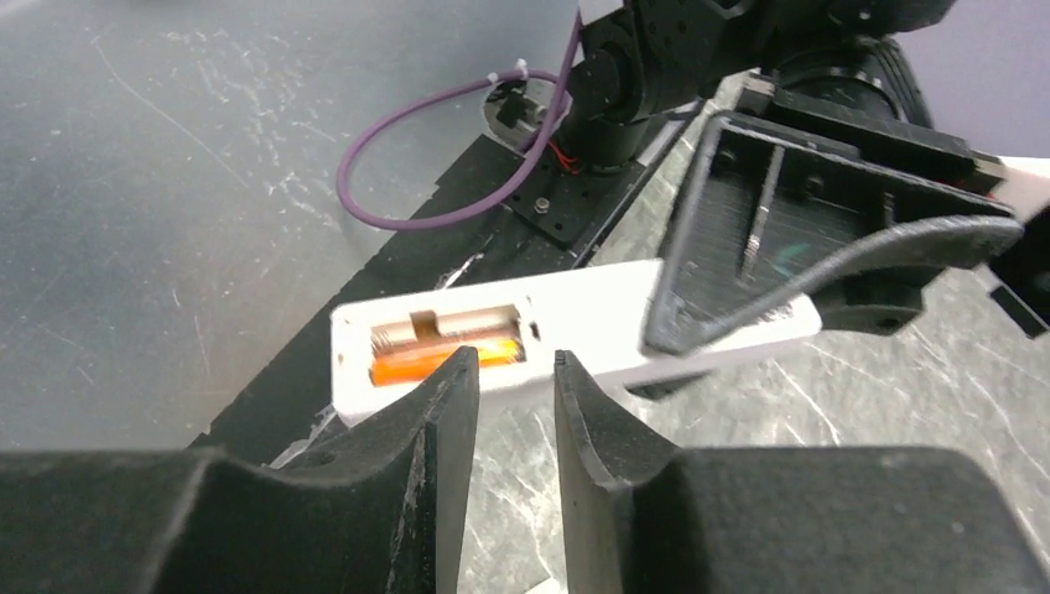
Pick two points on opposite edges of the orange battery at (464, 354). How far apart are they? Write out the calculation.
Actual size ≈ 4.4 cm
Endpoints: (371, 371), (520, 344)
Apparent size = √((520 - 371)² + (371 - 344)²) = 151 px
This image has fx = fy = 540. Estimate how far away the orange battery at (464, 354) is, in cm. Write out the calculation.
Depth = focal length × actual size / apparent size = 540 × 4.4 / 151 = 15.7 cm
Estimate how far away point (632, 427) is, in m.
0.090
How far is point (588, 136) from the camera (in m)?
0.404
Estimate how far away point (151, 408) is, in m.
0.317
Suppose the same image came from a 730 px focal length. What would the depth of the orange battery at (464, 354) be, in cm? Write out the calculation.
Depth = focal length × actual size / apparent size = 730 × 4.4 / 151 = 21.3 cm
